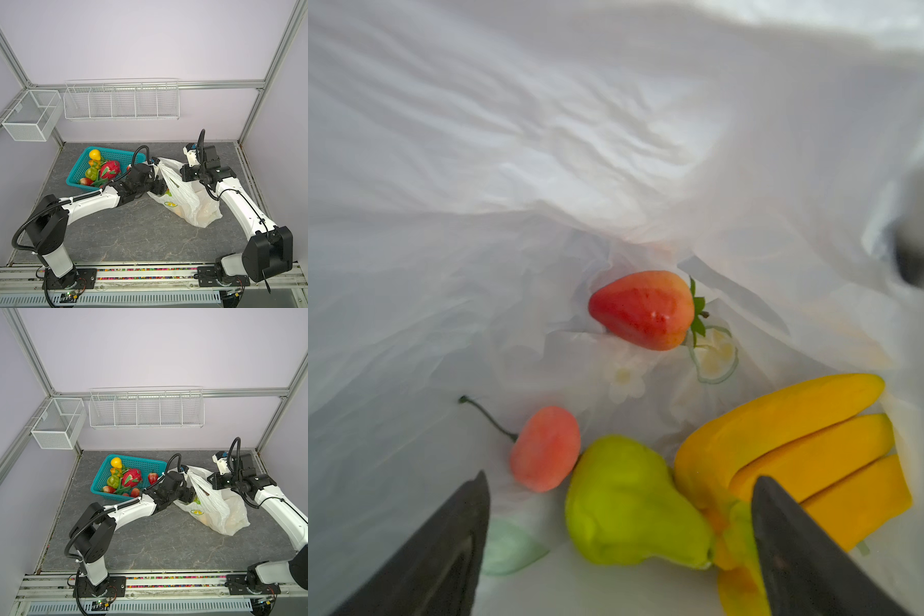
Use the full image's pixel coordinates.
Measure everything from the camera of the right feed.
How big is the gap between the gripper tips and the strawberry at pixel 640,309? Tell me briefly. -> That's about 15.3 cm.
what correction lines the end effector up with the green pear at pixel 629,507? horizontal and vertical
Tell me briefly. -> Shift it 1.1 cm to the right and 8.2 cm down.
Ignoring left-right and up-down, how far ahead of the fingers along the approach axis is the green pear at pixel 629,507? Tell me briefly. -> Estimated 5.6 cm.
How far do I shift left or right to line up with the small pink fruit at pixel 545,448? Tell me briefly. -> Should be 3.6 cm to the left.
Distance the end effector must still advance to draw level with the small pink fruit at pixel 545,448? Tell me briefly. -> Still 8.2 cm.
